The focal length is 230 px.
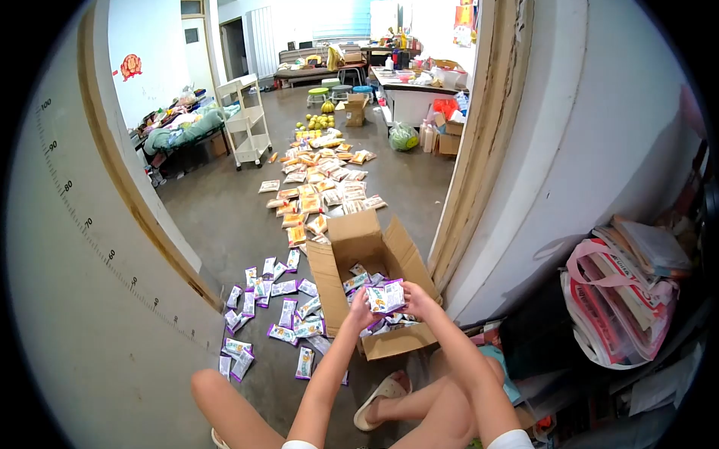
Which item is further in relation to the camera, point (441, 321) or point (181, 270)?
point (181, 270)

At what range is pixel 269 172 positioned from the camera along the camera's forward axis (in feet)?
5.089

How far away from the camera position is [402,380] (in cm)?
61.5

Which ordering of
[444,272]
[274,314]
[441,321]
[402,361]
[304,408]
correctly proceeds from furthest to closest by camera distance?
[274,314], [402,361], [444,272], [441,321], [304,408]

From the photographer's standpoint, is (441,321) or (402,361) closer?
(441,321)

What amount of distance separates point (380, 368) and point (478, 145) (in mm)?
770

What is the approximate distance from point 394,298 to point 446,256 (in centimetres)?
16.9

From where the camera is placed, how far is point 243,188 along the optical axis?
144.1cm

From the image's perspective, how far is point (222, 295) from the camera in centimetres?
86.1

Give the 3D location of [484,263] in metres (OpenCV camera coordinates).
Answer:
(0.231, 0.071, 0.383)

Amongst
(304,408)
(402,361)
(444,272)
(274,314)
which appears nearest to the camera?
(304,408)

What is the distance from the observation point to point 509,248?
311mm

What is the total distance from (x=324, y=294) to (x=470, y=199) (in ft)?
1.455

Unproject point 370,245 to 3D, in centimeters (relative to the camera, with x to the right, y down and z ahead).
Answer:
(4.1, 8.0, 87.5)

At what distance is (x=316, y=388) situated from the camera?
317 mm

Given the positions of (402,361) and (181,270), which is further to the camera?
(402,361)

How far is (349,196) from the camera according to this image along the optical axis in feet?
4.129

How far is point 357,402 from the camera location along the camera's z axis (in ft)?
1.942

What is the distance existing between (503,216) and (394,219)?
0.504 meters

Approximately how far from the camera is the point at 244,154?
5.047 feet

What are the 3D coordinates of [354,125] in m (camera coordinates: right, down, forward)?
(-0.051, -0.917, 2.031)

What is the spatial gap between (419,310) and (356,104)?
1.992m

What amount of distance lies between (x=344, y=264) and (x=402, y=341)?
443mm
